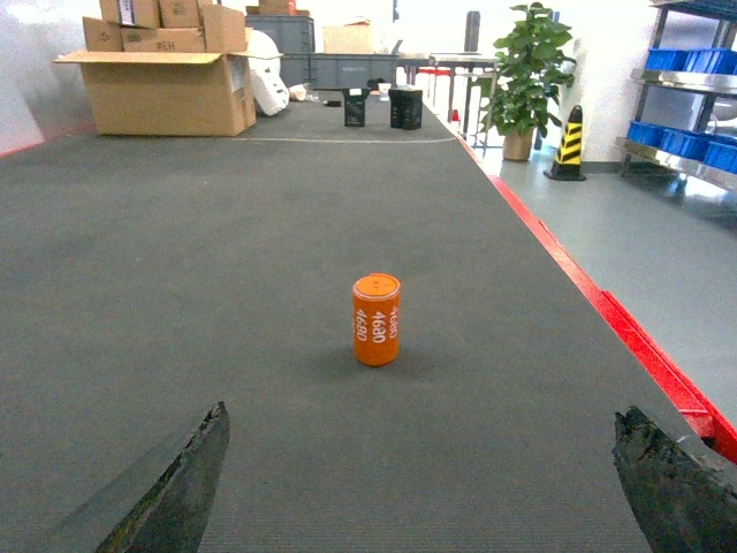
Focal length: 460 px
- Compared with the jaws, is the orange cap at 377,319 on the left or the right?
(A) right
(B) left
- B
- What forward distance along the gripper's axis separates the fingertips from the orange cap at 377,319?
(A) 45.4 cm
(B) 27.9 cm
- B
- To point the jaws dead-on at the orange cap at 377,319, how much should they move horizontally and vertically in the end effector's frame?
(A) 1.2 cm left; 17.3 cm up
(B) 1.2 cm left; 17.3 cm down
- B
